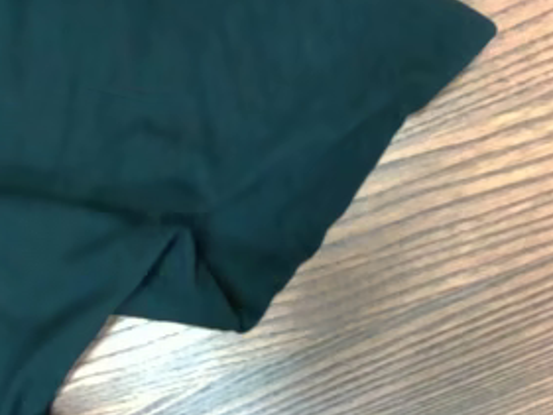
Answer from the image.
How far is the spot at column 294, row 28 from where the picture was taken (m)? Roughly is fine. 0.31 m
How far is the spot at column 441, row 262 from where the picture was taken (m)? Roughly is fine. 0.31 m
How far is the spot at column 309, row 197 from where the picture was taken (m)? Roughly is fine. 0.31 m
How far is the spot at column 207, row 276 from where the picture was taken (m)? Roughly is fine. 0.31 m
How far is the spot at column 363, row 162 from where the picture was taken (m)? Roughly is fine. 0.31 m
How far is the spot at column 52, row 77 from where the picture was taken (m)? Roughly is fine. 0.31 m
